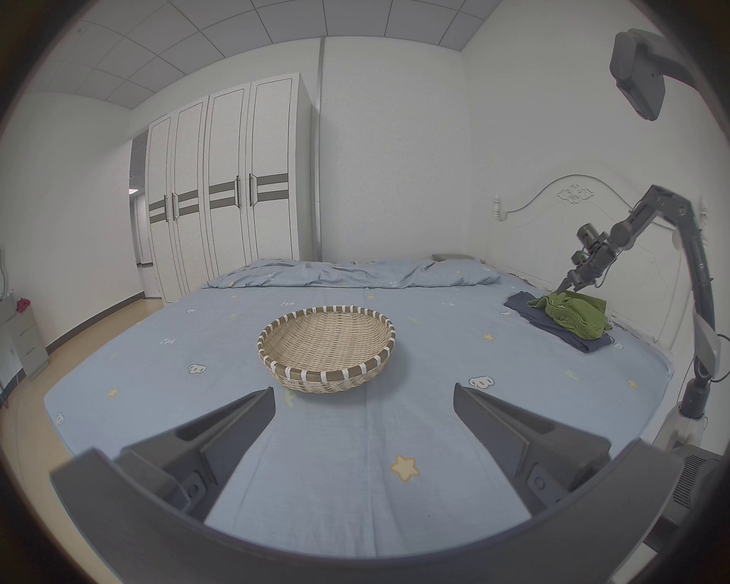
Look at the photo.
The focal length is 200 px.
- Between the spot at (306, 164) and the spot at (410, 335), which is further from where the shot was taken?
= spot at (306, 164)
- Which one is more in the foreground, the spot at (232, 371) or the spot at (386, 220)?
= spot at (232, 371)
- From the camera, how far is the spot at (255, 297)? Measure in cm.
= 78
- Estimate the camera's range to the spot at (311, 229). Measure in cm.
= 178
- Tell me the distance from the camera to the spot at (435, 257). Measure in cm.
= 186
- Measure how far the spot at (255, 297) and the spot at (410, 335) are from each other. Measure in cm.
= 66
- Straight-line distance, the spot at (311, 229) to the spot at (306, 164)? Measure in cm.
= 59
